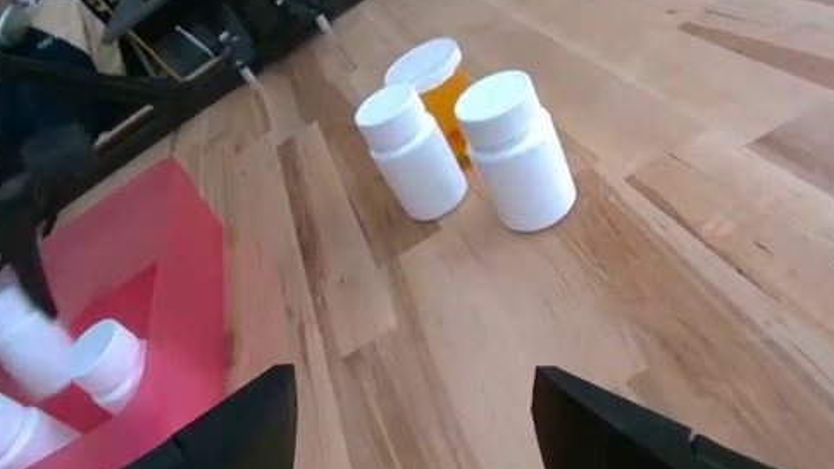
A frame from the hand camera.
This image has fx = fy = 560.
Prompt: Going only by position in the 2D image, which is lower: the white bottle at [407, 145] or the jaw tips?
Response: the jaw tips

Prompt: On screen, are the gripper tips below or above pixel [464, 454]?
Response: above

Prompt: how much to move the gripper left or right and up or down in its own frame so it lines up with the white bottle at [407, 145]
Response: right 0.3 inches, up 0.9 inches

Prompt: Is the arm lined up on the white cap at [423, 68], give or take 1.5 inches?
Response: no

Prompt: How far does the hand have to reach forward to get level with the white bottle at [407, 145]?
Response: roughly 8.3 inches

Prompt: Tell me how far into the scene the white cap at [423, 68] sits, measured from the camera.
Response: roughly 12.3 inches

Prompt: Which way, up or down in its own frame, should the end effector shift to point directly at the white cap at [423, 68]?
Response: up

